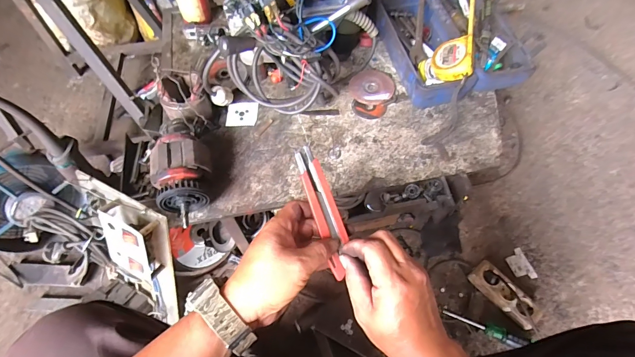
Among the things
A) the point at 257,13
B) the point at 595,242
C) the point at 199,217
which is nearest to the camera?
the point at 257,13

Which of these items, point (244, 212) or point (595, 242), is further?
point (595, 242)

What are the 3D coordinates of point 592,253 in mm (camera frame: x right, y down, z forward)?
(674, 184, 840)

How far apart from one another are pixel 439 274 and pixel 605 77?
2.916 ft

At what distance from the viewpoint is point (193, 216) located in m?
0.57

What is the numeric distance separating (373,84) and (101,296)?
2.203ft

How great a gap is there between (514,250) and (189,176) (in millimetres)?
777

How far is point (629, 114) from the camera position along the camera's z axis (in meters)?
1.02

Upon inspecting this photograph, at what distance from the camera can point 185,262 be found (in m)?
0.80

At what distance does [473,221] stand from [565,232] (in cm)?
22.9

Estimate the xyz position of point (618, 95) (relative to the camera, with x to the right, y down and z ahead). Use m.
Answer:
(0.932, -0.256, 1.062)

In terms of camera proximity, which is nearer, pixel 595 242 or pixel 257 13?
pixel 257 13

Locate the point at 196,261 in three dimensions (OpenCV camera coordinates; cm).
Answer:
(-27.9, 19.2, 79.4)

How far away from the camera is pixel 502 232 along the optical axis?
2.870 feet

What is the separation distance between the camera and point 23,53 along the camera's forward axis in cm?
120.0

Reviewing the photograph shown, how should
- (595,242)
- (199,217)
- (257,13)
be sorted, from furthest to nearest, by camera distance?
(595,242) → (199,217) → (257,13)

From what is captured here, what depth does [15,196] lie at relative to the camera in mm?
691

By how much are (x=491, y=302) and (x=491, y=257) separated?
109 mm

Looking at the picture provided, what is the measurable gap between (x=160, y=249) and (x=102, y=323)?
0.824 ft

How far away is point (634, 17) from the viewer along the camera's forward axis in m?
1.23

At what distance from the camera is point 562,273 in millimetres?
824

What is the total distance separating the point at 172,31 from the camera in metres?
0.77

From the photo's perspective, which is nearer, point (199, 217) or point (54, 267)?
point (199, 217)
